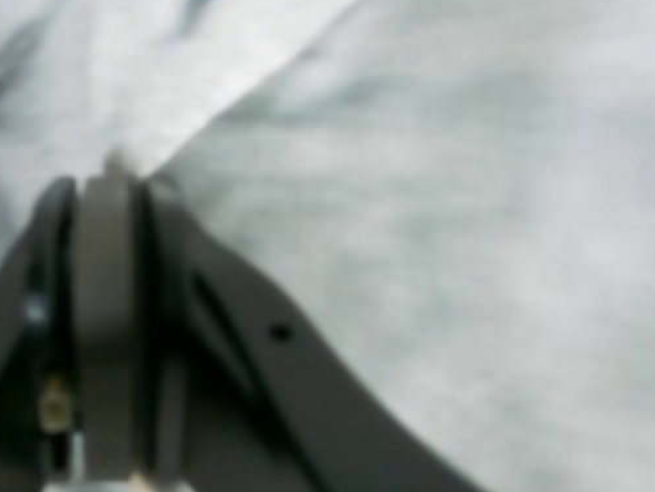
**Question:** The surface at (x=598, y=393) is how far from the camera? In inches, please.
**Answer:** It's roughly 8.3 in from the lens.

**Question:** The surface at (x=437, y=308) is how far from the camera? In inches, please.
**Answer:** It's roughly 8.1 in from the lens.

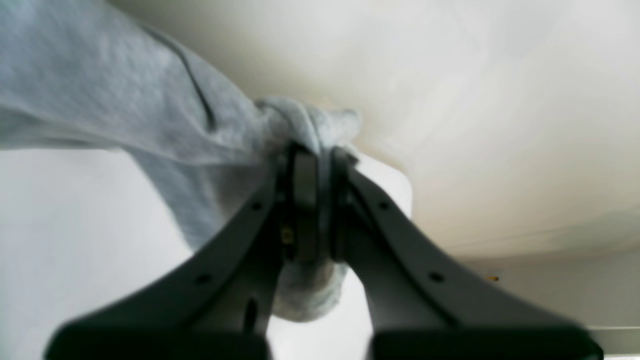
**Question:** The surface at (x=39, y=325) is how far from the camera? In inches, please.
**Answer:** It's roughly 13.3 in from the lens.

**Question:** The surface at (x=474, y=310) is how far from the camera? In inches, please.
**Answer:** It's roughly 2.0 in from the lens.

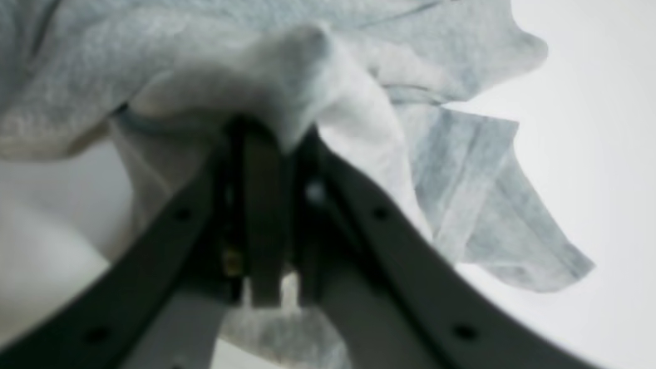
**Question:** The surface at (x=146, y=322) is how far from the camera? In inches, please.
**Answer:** It's roughly 2.3 in from the lens.

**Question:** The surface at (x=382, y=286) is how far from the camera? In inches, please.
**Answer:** It's roughly 2.8 in from the lens.

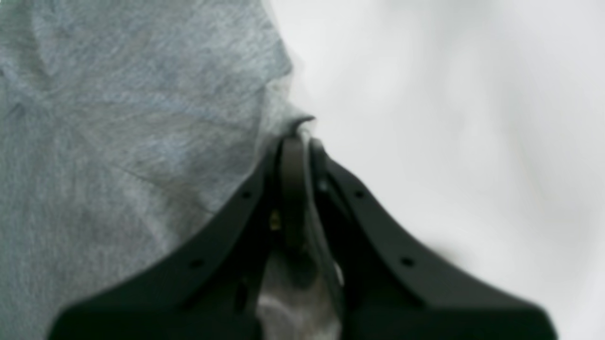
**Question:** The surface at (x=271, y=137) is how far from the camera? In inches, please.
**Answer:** It's roughly 4.6 in from the lens.

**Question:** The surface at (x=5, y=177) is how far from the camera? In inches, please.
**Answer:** It's roughly 6.4 in from the lens.

